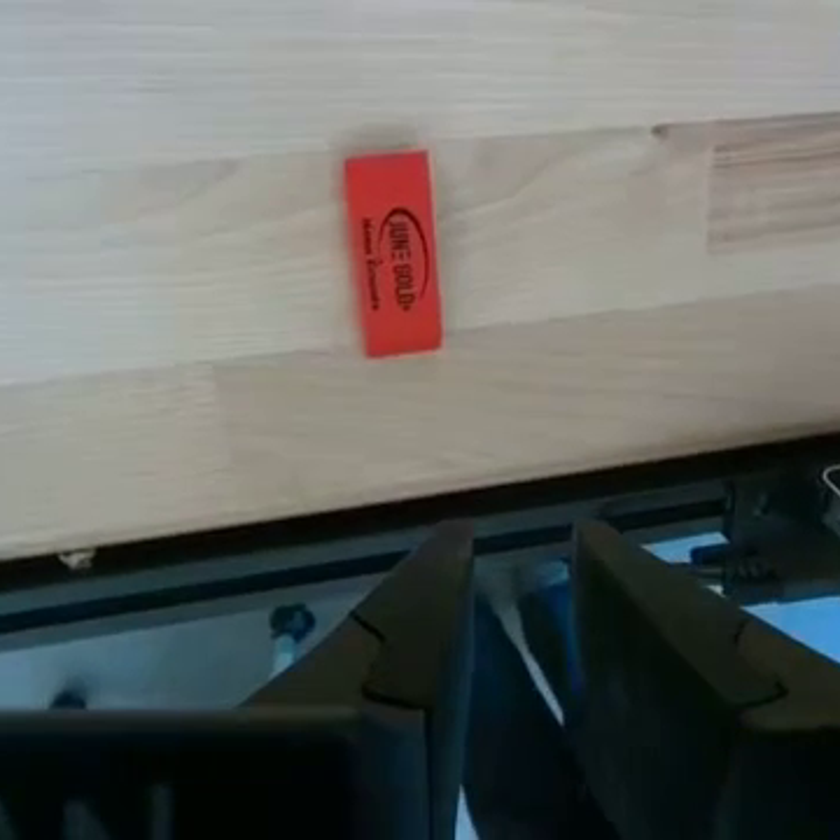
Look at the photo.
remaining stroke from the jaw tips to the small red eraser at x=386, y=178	9 centimeters
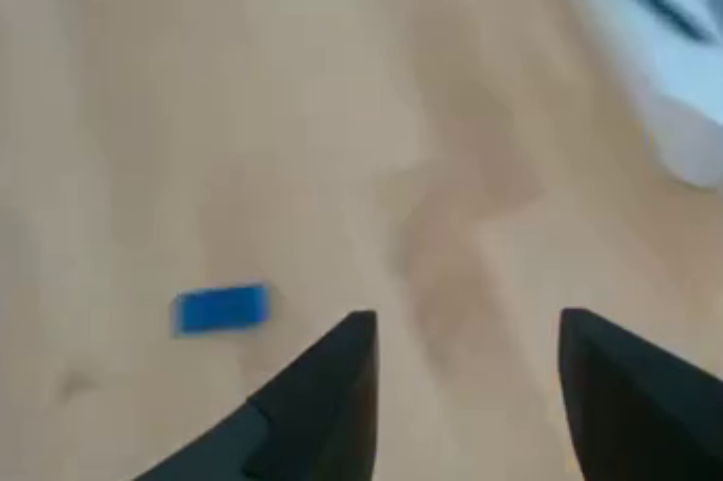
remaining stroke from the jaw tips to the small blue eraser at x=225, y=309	23 centimeters
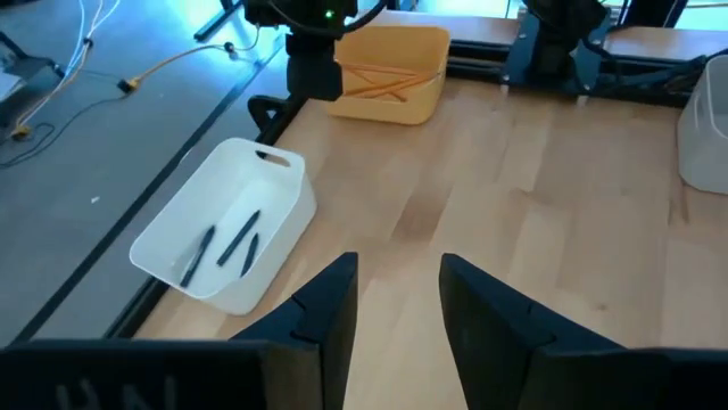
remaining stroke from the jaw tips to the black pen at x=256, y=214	37 centimeters
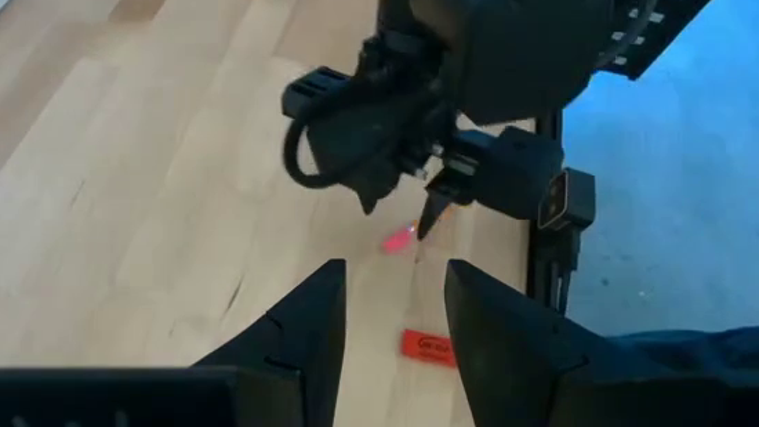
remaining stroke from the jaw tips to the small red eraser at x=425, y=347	19 centimeters
